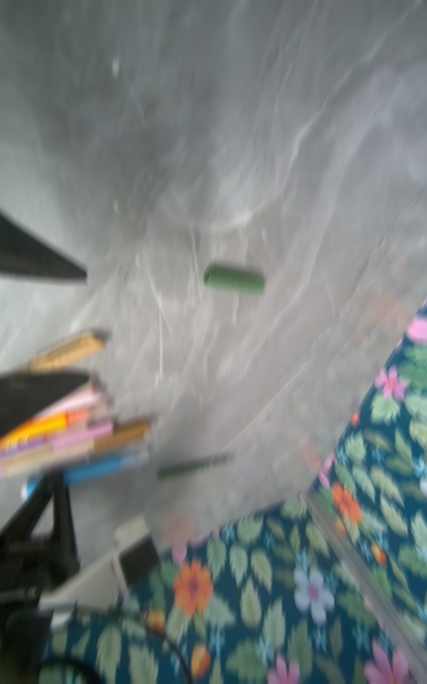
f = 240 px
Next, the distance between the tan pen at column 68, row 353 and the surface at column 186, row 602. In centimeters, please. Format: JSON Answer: {"answer_cm": 70.6}
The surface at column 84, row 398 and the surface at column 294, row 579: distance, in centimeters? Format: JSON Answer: {"answer_cm": 73.3}
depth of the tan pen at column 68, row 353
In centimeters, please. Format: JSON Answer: {"answer_cm": 20.1}
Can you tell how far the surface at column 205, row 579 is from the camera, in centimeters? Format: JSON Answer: {"answer_cm": 58.1}
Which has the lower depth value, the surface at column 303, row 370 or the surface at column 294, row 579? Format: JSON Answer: {"answer": "surface at column 303, row 370"}
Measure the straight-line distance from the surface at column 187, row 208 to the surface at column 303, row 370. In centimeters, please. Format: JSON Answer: {"answer_cm": 27.3}
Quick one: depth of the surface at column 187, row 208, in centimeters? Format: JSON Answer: {"answer_cm": 18.3}
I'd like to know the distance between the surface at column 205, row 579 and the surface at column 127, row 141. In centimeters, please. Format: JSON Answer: {"answer_cm": 84.9}
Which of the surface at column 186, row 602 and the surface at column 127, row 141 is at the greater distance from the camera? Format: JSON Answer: {"answer": "surface at column 186, row 602"}
